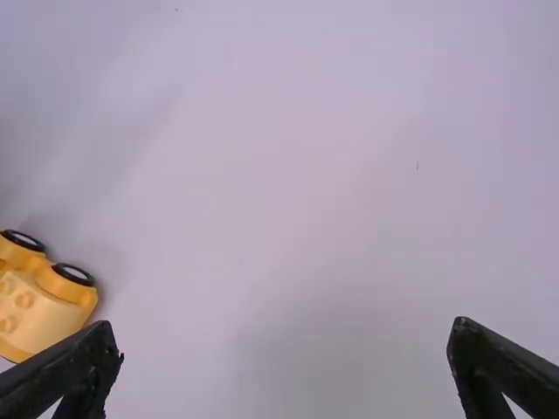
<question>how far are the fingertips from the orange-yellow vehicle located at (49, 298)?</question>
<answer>17.7 cm</answer>
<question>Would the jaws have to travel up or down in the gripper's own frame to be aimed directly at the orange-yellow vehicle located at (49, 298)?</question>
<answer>down</answer>
